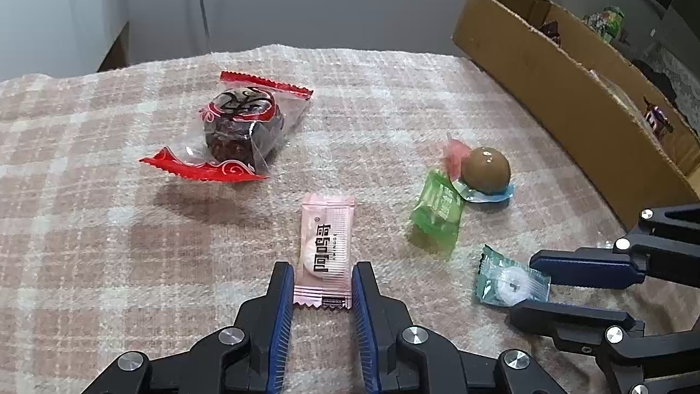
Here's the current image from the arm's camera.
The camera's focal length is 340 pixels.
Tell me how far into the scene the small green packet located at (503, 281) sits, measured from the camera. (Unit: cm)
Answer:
About 12.8 centimetres
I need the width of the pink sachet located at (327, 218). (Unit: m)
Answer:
About 0.019 metres
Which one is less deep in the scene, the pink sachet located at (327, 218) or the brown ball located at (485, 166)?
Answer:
The pink sachet
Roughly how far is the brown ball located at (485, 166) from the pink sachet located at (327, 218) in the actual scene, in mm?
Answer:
About 86 millimetres
